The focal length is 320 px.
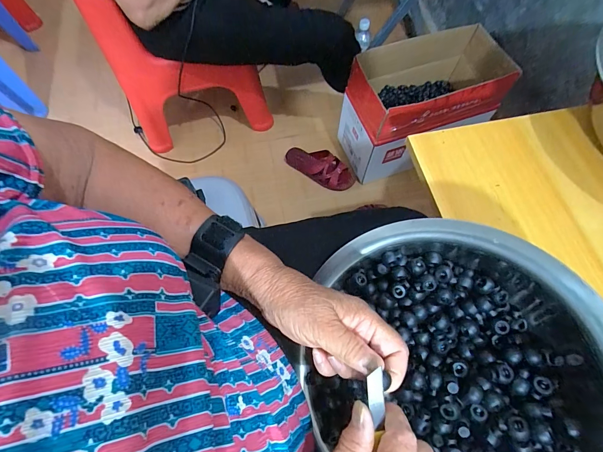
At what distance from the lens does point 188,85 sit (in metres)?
0.862

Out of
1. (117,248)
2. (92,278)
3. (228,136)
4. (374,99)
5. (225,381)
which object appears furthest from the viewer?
(228,136)

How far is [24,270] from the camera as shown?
0.149 m

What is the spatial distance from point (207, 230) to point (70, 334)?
0.466 ft

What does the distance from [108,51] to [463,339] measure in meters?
0.941

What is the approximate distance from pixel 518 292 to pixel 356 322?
196mm

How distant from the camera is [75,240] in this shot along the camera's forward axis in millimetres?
172

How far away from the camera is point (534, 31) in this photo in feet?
2.923

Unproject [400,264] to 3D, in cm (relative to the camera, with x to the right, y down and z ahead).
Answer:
(10.9, 4.2, 34.8)

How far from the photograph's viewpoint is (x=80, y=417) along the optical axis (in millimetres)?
135

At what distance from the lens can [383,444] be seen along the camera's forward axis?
21.5cm

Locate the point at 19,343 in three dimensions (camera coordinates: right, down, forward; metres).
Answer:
(-0.117, 0.049, 0.131)

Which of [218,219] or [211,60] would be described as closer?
[218,219]

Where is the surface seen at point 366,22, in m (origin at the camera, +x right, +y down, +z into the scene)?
(0.202, -0.634, 0.988)

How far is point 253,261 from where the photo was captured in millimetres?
271

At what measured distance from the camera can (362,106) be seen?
846mm

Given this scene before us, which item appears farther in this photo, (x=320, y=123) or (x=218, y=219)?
(x=320, y=123)

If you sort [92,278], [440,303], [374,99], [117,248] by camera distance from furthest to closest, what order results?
[374,99], [440,303], [117,248], [92,278]

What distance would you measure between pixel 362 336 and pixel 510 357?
6.11 inches

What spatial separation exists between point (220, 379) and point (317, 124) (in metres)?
0.973

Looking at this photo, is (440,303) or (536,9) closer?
(440,303)

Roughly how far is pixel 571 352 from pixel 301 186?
80.8 cm

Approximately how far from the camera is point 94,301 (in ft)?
0.513
